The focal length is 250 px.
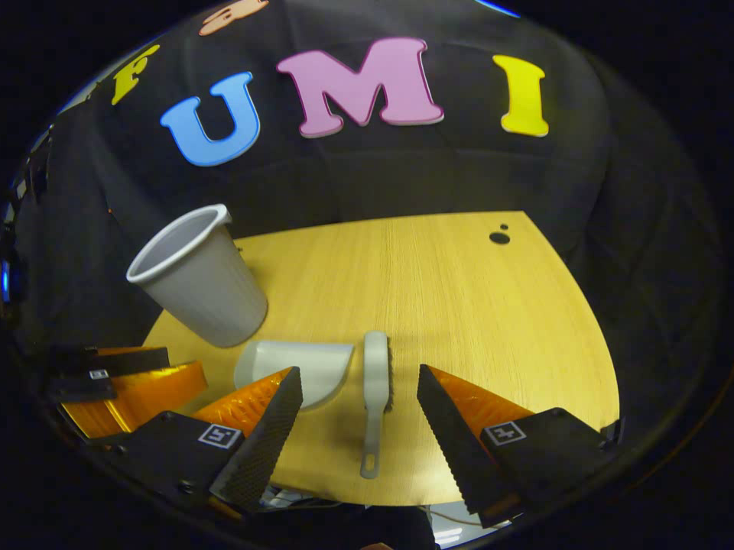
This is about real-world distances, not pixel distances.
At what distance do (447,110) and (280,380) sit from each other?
1.877 ft

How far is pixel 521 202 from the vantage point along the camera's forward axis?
558mm

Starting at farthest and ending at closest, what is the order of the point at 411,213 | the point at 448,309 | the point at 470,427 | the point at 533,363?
the point at 411,213 > the point at 448,309 > the point at 533,363 > the point at 470,427

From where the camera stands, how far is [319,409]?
279 mm

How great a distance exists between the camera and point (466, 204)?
58.6cm

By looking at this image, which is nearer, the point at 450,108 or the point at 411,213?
the point at 450,108

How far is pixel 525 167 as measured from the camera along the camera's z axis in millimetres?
467

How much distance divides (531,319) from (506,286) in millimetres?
94

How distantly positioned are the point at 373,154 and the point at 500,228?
368 mm

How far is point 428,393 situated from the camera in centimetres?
12.2

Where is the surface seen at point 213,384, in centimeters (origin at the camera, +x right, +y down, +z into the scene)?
(-25.4, 20.8, 31.0)

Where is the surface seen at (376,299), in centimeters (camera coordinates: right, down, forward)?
(1.7, 4.9, 43.2)

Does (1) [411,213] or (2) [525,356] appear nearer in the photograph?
(2) [525,356]

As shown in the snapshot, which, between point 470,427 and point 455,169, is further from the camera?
point 455,169

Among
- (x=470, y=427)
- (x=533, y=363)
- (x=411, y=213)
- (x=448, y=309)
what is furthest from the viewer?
(x=411, y=213)

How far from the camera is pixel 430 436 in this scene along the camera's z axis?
0.236m

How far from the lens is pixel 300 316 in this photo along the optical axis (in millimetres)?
417

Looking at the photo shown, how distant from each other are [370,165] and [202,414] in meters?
0.568

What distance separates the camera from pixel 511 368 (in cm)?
28.9

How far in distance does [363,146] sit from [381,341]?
1.466ft

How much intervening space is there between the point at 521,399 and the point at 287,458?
13.05 inches

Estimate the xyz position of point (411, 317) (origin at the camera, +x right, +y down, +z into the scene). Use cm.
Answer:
(7.5, 7.9, 39.4)

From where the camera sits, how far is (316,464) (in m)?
0.214
